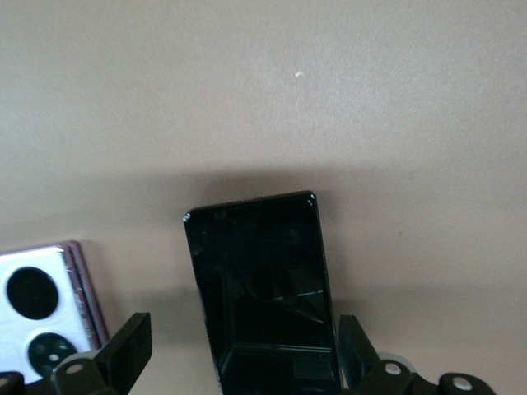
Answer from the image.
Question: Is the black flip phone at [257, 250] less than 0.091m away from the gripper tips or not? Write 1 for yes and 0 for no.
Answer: 1

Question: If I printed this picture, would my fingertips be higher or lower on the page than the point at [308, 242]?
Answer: lower

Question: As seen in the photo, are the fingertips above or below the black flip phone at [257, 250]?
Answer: below

